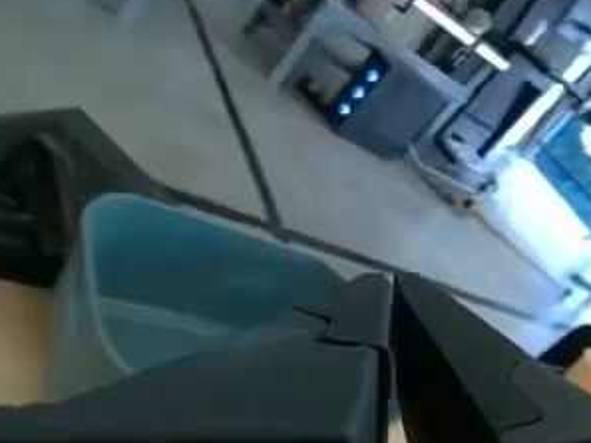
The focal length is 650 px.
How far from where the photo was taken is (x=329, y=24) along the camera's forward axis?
334.4 centimetres

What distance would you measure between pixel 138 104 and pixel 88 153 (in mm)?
1525

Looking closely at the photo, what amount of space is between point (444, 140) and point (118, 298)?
13.783ft

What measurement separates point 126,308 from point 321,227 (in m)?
2.261

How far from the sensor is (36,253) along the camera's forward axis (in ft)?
0.961

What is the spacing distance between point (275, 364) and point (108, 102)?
2.302 meters

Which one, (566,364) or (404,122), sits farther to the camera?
(404,122)

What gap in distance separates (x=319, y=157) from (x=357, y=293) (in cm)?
305.6

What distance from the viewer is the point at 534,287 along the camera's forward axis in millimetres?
3755

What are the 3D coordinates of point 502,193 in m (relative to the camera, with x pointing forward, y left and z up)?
(4.529, -1.482, 0.202)

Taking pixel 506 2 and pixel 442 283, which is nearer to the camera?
pixel 442 283

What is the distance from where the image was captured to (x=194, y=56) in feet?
10.003

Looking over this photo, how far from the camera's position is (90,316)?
22.5 centimetres

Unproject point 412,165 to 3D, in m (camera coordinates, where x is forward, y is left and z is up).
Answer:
(4.001, -0.739, 0.352)

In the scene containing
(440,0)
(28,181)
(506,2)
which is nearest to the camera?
(28,181)

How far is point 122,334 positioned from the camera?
30.8 centimetres

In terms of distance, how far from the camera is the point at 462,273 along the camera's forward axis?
3.193 m

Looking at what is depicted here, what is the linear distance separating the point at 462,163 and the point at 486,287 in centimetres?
133.5

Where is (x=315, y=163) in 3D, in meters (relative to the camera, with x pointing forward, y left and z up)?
(3.029, -0.097, 0.274)

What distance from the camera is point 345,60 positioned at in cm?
363.4

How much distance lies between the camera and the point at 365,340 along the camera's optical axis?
0.256 feet

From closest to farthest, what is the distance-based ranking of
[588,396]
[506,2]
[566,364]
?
[588,396] < [566,364] < [506,2]

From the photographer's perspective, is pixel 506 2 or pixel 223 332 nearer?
pixel 223 332
